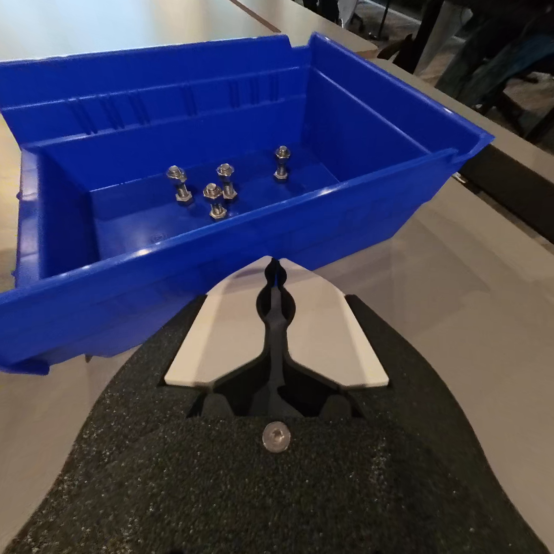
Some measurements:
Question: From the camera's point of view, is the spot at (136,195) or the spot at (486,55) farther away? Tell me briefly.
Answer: The spot at (486,55) is further.

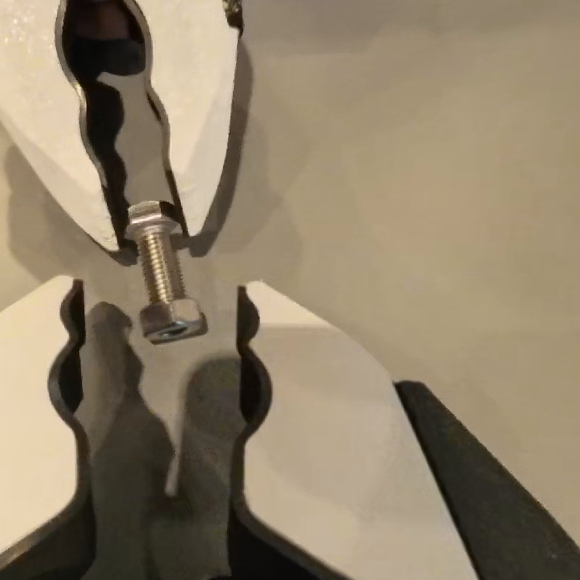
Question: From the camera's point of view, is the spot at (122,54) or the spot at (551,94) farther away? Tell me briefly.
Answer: The spot at (551,94) is further.

